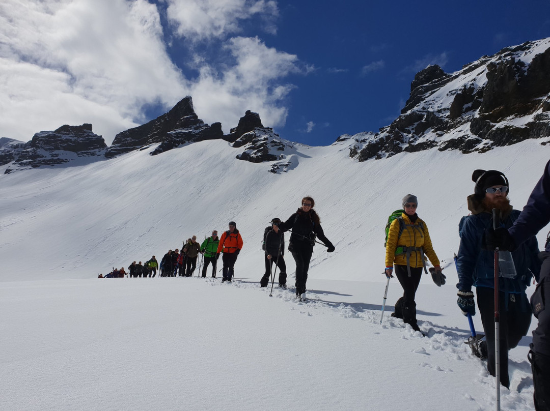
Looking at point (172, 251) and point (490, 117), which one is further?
point (490, 117)

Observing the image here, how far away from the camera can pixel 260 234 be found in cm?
3453

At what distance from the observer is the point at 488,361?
2.58m

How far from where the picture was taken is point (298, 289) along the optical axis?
6.02 metres

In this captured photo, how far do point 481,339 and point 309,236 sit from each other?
3.49m

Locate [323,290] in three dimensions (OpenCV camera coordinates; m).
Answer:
(1.33, 2.32, 8.52)

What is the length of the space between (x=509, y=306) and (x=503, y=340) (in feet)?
0.96

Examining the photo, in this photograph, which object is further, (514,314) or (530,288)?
(530,288)

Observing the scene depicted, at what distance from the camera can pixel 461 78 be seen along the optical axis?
184ft

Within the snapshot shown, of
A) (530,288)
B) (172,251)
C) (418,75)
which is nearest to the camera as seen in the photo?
(530,288)

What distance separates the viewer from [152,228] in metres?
42.3

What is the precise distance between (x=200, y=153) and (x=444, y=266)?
7121 cm

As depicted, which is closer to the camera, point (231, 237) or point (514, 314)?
point (514, 314)

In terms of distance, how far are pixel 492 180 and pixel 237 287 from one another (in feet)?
22.5

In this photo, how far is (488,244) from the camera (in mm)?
2160

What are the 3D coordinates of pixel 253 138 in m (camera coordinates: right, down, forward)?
(-5.43, -17.20, 79.94)

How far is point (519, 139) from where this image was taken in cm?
3177

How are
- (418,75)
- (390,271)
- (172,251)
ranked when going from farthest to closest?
(418,75)
(172,251)
(390,271)

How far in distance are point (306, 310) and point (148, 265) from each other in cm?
1956

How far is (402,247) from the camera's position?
4.48 meters

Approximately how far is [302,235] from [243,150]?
230 ft

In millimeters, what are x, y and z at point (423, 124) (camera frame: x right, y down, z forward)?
(21743, -11897, 45594)

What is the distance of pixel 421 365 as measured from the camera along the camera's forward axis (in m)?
2.60
